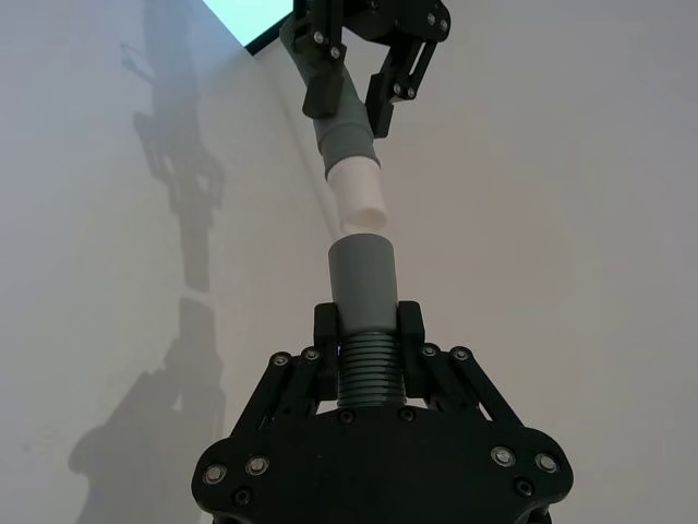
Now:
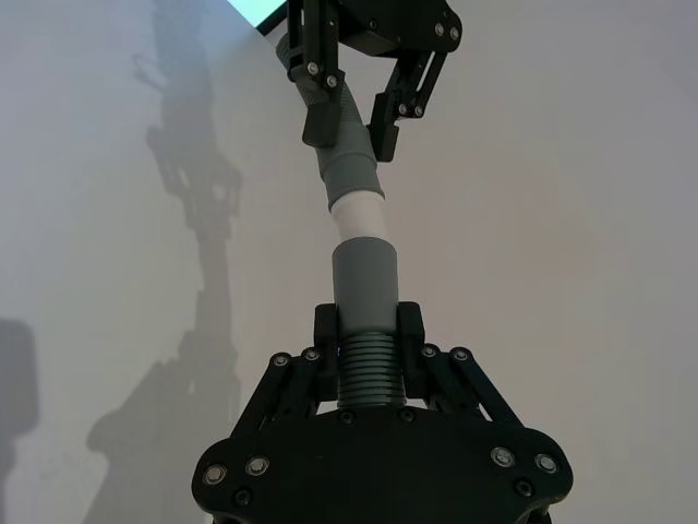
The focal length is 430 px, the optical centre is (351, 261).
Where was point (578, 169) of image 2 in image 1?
[550, 191]
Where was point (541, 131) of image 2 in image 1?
[515, 154]
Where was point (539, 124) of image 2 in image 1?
[513, 148]
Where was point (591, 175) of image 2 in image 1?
[562, 196]
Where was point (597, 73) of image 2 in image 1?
[566, 104]
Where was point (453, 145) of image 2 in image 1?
[431, 165]
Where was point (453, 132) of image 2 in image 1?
[431, 153]
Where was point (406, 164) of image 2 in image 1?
[385, 181]
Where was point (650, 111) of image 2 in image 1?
[614, 140]
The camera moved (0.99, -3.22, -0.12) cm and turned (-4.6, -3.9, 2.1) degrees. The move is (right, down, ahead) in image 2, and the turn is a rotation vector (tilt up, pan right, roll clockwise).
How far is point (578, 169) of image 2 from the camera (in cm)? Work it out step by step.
In image 1: (550, 191)
Lens distortion: small
With the camera's turn undone = (550, 191) rotated by (4.6, 3.9, -2.1) degrees = (587, 144)
Disparity in y = 144 − 169 = -25 px
Pixels from centre = 144 − 261 = -117 px
Depth = (focal length × move down − pixels from centre × move ahead) / disparity = (430 × (-3.22) − (-117) × (-0.12)) / (-25) = (-1384.6 − 14.04) / (-25) = -1398.64 / (-25) = 55.9 cm
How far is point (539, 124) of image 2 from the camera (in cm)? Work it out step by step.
In image 1: (513, 148)
Lens distortion: small
With the camera's turn undone = (513, 148) rotated by (4.6, 3.9, -2.1) degrees = (547, 100)
Disparity in y = 100 − 124 = -24 px
Pixels from centre = 100 − 261 = -161 px
Depth = (focal length × move down − pixels from centre × move ahead) / disparity = (430 × (-3.22) − (-161) × (-0.12)) / (-24) = (-1384.6 − 19.32) / (-24) = -1403.92 / (-24) = 58.5 cm
